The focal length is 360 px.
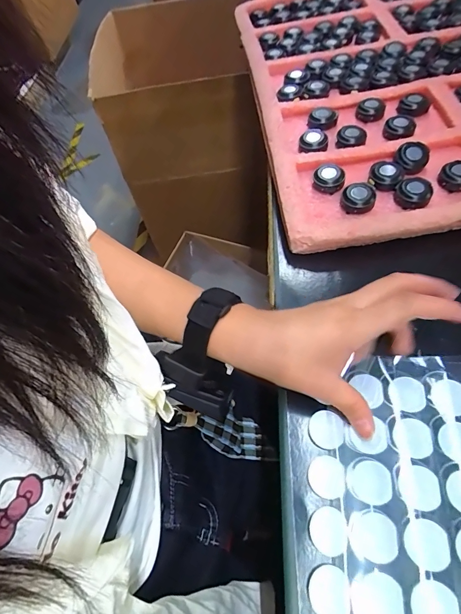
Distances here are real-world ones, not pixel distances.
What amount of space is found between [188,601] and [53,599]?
0.18 m

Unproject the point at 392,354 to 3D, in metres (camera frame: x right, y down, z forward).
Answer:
(0.116, 0.034, 0.255)

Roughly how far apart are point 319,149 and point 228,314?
21.1cm

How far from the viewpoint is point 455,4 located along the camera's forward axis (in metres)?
0.45

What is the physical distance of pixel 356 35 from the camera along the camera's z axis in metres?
0.47

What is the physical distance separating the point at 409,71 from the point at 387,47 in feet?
0.18

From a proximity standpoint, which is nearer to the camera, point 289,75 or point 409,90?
point 409,90

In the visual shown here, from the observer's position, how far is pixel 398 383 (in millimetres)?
249

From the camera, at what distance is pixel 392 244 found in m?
0.31

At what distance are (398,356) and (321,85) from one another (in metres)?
0.33

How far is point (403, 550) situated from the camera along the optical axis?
0.20 metres

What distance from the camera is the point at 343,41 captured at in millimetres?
461

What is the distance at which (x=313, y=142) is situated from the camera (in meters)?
0.36

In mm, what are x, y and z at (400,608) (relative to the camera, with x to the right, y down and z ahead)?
(91, 161, 191)

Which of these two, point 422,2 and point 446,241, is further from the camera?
point 422,2

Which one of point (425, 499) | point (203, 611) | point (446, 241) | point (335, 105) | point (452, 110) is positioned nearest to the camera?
point (425, 499)

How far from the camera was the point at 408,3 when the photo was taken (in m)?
0.48

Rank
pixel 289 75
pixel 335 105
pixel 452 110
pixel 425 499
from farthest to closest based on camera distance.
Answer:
pixel 289 75
pixel 335 105
pixel 452 110
pixel 425 499

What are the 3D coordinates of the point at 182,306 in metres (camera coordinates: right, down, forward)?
(-0.035, 0.000, 0.259)

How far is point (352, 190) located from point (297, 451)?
22.5cm

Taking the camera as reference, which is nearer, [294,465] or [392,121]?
[294,465]

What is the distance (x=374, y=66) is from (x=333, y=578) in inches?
19.46

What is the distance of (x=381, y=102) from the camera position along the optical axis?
0.38 m
